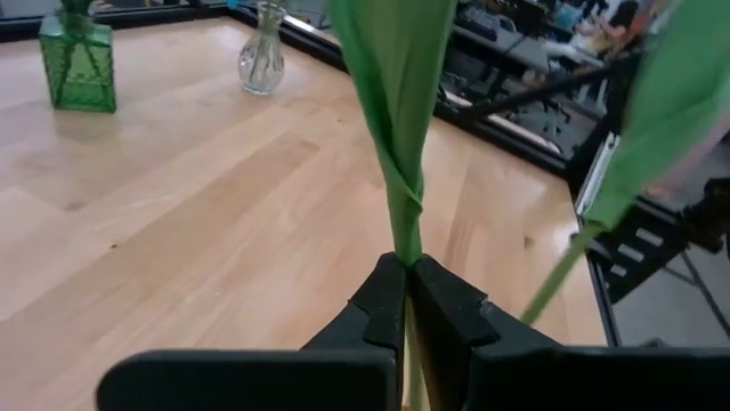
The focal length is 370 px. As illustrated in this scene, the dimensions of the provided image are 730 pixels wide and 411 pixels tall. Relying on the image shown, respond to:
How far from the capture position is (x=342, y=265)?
12.90 inches

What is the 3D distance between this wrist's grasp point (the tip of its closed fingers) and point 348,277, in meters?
0.216

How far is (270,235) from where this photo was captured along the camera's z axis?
32.6 cm

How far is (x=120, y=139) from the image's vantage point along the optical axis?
13.72 inches

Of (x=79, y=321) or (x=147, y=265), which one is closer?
(x=79, y=321)

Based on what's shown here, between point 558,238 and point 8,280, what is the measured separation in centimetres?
57.3

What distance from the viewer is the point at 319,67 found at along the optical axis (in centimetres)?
69.3

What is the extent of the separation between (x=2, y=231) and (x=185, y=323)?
0.453 ft

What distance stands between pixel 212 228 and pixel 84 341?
0.118 metres

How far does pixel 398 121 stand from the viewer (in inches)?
3.49

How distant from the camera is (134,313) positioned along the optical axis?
0.235 meters

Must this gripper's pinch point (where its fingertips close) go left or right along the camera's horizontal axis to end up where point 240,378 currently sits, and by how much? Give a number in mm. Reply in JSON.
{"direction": "left", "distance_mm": 22}

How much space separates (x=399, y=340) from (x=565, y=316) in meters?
0.395

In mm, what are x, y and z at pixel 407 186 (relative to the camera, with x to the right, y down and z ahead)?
(10, -6, 94)

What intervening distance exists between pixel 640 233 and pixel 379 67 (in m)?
0.799

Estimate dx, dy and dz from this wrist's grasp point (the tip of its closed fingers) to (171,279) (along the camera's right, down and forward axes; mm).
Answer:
(-150, 31, 152)

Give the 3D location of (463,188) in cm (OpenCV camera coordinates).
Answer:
(13.8, -2.9, 53.5)

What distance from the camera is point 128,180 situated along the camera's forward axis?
0.314 metres

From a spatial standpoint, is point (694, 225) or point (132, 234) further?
point (694, 225)

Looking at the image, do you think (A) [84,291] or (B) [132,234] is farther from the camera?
(B) [132,234]

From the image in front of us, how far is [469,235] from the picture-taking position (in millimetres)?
448

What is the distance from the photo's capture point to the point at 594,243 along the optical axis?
1.730 ft

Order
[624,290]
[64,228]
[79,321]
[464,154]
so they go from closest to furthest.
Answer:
[79,321], [64,228], [464,154], [624,290]

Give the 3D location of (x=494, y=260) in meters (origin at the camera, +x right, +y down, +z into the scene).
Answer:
(0.146, 0.060, 0.426)

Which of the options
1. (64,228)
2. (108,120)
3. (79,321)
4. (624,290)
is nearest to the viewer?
(79,321)

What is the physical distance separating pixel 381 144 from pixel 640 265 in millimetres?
833

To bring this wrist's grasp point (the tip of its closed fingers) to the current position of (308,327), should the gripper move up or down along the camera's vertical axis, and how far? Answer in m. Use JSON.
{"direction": "down", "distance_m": 0.068}
